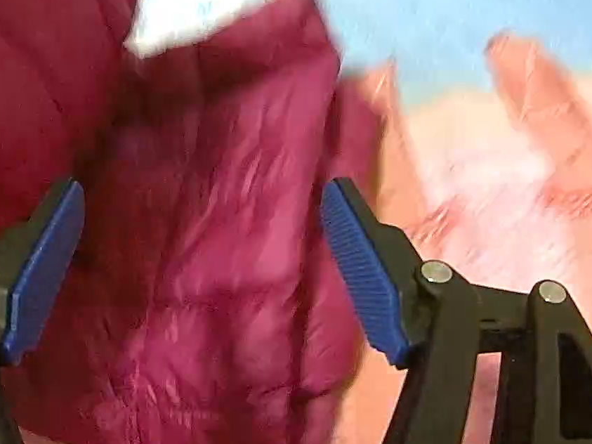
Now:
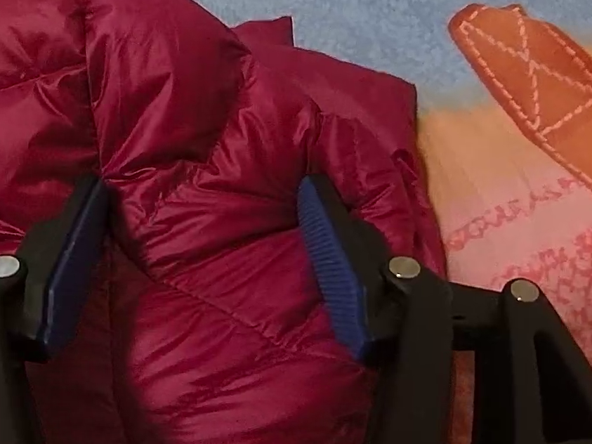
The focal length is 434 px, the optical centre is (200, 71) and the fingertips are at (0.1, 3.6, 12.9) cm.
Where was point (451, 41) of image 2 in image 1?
[483, 54]
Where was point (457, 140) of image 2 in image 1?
[468, 113]
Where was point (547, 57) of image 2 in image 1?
[543, 76]
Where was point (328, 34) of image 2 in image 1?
[405, 36]
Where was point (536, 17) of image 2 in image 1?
[545, 49]
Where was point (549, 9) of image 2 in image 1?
[558, 46]
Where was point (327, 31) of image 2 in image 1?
[405, 33]
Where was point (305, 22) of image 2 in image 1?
[391, 24]
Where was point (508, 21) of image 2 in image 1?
[525, 47]
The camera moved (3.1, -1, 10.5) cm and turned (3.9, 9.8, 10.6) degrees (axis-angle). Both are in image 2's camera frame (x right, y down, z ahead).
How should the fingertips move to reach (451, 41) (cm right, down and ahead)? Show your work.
Match in image 1: (483, 54)
Lens distortion: too large to triangulate
Estimated depth ≈ 17.1 cm
Right of the camera ≈ 11.3 cm
Down from the camera ≈ -1.4 cm
Offset = (right, down, depth) - fingertips = (11.3, -1.4, 17.1) - (0.1, 3.6, 12.9) = (11.2, -5.0, 4.2) cm
Would closing now pinch that exact spot? no
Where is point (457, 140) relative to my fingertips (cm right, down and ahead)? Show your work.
Match in image 1: (468, 113)
Lens distortion: too large to triangulate
Estimated depth ≈ 13.7 cm
Right of the camera ≈ 9.4 cm
Down from the camera ≈ 2.5 cm
Offset = (right, down, depth) - fingertips = (9.4, 2.5, 13.7) - (0.1, 3.6, 12.9) = (9.3, -1.1, 0.8) cm
Would closing now pinch that exact spot? no
